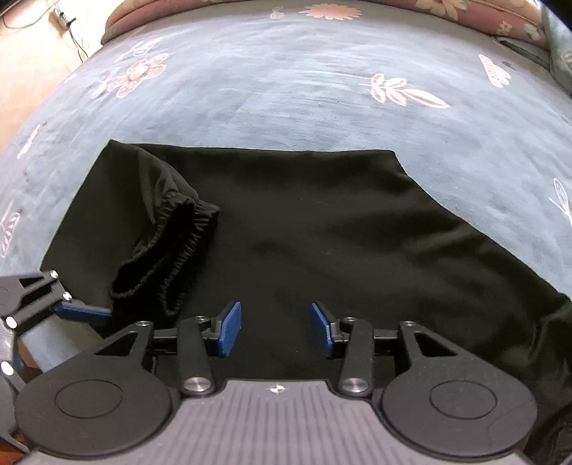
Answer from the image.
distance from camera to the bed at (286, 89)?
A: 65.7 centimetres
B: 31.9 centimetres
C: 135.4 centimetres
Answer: B
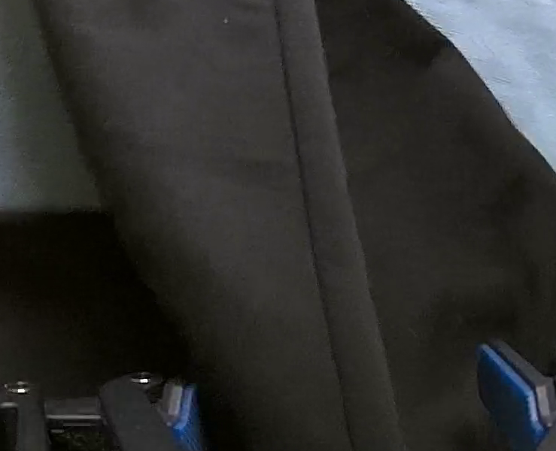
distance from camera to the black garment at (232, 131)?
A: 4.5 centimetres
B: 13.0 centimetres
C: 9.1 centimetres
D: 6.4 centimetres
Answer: B
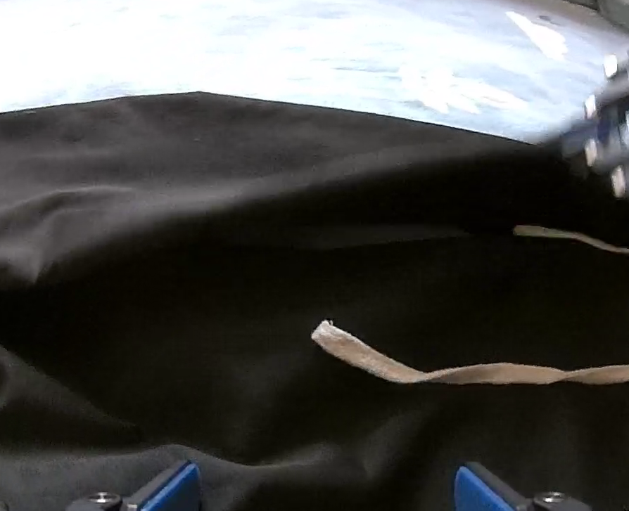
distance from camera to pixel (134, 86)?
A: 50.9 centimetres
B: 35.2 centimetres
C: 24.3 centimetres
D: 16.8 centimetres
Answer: B
